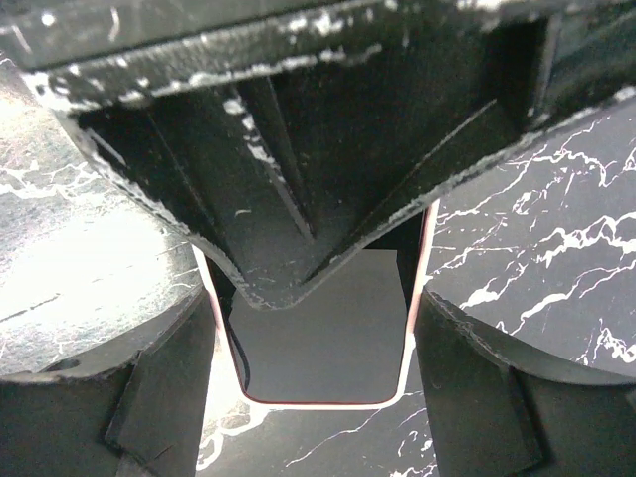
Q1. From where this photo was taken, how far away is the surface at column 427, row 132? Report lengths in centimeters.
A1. 7 centimeters

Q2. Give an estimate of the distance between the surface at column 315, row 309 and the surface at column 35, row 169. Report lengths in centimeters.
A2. 17 centimeters

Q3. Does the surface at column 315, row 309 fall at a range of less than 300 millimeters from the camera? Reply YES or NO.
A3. YES

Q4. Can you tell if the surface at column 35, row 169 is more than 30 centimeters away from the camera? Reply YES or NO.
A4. NO

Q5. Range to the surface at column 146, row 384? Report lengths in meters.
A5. 0.08 meters

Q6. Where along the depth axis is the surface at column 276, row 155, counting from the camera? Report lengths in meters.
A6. 0.06 meters

